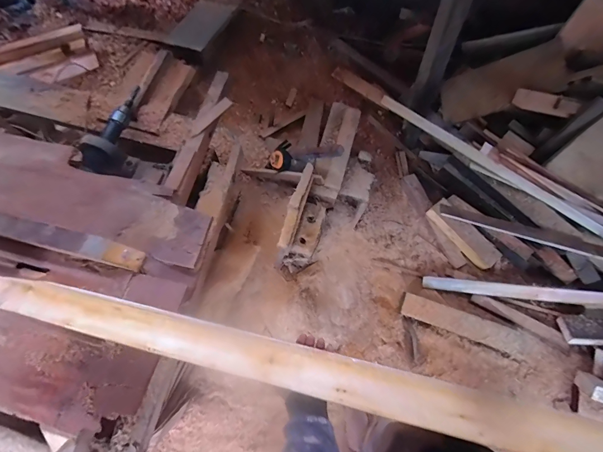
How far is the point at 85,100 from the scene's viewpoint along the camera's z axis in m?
1.289

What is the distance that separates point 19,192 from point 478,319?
5.071ft

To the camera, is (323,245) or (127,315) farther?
(323,245)

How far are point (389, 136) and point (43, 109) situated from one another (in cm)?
144.8

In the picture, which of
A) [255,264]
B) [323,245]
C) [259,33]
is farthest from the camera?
[259,33]

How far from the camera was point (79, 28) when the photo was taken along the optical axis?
173.0cm

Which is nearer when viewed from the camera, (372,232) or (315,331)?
(315,331)

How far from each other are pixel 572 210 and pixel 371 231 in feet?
2.391

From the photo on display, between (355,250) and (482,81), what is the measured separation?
0.792m

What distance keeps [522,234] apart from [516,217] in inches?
4.74

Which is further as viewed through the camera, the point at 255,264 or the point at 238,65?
the point at 238,65

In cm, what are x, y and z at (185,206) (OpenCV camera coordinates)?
(-32.9, -5.4, 91.4)

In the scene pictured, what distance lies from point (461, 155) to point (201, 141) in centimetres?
94.8

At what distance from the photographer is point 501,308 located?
123.6cm

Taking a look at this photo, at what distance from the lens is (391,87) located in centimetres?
154.4

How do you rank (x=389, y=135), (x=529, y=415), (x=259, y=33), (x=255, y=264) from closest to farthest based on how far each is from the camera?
(x=529, y=415)
(x=255, y=264)
(x=389, y=135)
(x=259, y=33)

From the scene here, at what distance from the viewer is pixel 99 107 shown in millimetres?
1249

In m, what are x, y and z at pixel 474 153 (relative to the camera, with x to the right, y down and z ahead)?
(0.637, -0.267, 1.192)

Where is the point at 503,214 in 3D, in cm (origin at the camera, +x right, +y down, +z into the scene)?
(77.7, -4.6, 124.1)

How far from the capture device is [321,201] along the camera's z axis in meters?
1.132

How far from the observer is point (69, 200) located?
0.914 meters

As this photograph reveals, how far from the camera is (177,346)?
0.513 m

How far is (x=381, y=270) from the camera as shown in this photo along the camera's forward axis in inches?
50.73
